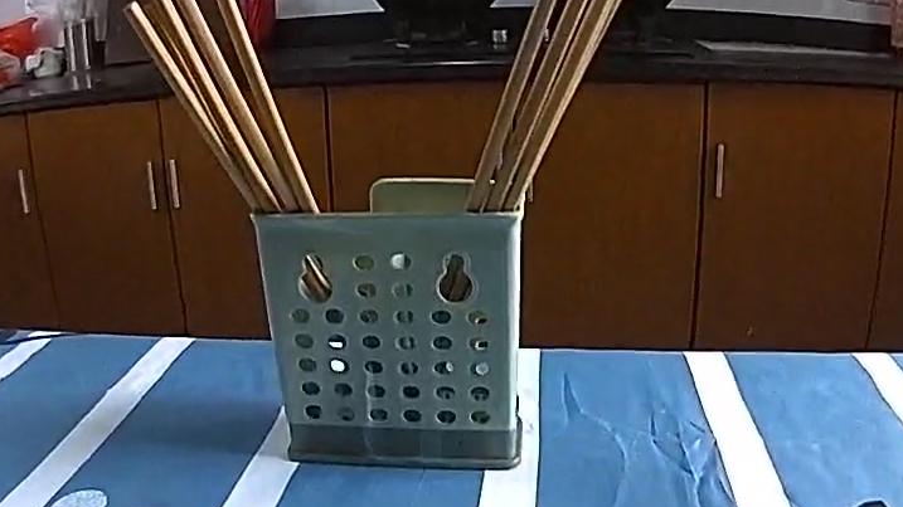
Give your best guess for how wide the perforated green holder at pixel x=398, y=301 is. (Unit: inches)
Something like 5.1 in.
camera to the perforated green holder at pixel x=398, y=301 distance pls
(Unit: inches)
Looks like 15.2 in.
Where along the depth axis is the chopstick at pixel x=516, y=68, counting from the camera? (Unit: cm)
31.7 cm from the camera.
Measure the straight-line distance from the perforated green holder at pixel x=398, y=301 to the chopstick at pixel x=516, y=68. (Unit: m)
Roughly 0.133 m.
